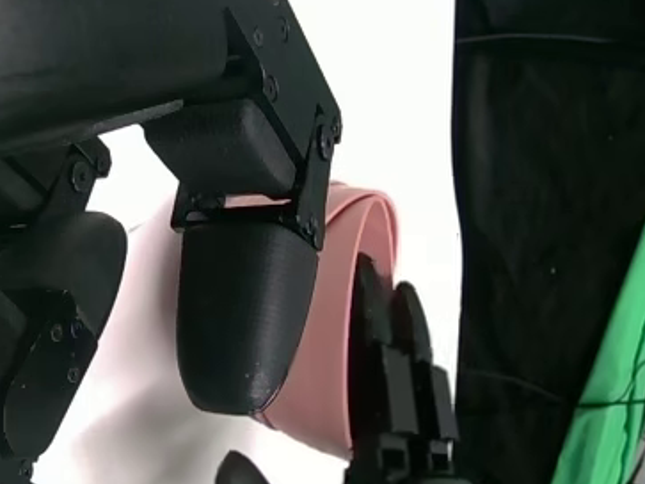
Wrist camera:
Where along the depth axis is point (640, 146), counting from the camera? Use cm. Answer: 82.1 cm
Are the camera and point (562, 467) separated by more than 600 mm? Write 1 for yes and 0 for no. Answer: 1
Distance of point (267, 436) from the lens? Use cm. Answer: 45.0 cm
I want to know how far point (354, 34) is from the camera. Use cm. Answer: 42.4 cm
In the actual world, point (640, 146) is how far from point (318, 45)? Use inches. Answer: 21.7 in
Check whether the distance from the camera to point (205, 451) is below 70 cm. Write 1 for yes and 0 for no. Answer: 1
